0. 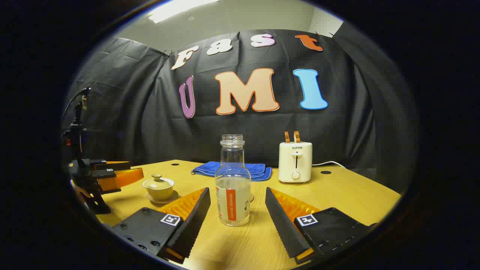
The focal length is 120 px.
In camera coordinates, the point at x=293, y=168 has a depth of 14.1 in.
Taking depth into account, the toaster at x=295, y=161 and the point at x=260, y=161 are 11.0 in apart.
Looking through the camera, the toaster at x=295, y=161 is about 14.0 in away.
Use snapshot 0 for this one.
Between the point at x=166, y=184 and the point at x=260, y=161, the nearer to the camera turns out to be the point at x=166, y=184.
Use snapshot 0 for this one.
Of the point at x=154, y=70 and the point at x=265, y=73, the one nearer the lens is the point at x=265, y=73.
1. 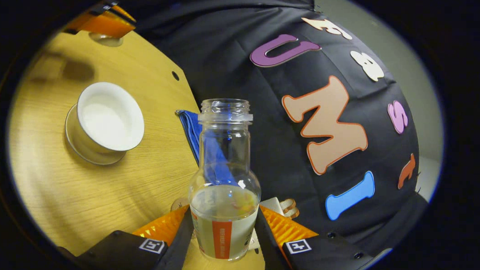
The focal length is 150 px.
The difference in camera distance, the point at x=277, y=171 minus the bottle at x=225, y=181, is 16.5 in.
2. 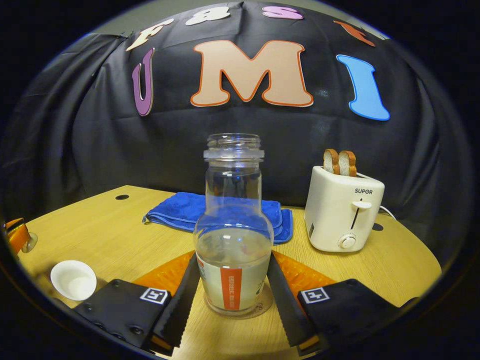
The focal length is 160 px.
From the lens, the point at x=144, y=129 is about 19.2 in away.
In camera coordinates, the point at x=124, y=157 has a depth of 21.9 in.
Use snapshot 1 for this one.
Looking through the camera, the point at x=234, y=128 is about 3.5 in away.
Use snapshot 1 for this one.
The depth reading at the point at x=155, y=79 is 14.5 in.
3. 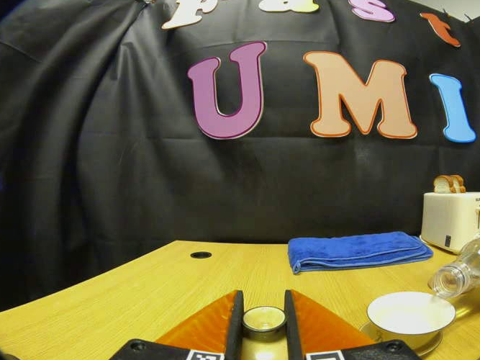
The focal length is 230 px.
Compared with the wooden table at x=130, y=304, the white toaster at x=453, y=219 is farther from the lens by 3.9 in.
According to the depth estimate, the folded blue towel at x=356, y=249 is 18.3 in from the camera.
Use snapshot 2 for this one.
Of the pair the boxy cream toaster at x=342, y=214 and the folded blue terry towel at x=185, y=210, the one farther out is the folded blue terry towel.
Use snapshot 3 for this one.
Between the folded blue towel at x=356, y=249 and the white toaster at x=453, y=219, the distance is 10.5 in.
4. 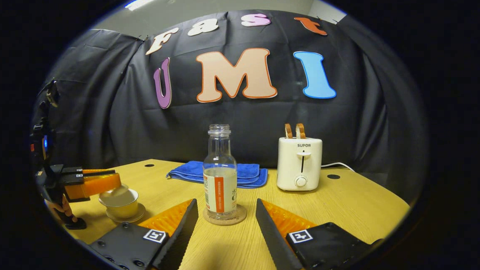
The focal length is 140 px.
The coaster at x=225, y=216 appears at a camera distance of 7.6 in.
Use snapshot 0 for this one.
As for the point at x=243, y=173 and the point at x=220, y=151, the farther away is the point at x=220, y=151.
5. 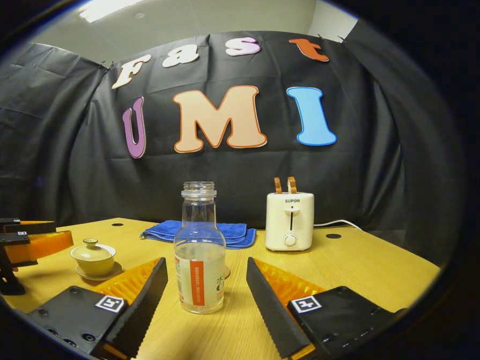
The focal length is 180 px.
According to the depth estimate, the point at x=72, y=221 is 23.1 in from the camera.
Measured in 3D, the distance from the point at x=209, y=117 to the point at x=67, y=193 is 35.7 in.
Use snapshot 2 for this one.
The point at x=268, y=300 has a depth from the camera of 5.3 in.
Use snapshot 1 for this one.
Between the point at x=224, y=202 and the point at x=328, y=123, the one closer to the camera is the point at x=224, y=202.
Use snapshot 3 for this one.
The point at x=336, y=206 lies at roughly 23.5 in from the camera.
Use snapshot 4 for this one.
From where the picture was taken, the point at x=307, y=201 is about 10.0 in away.
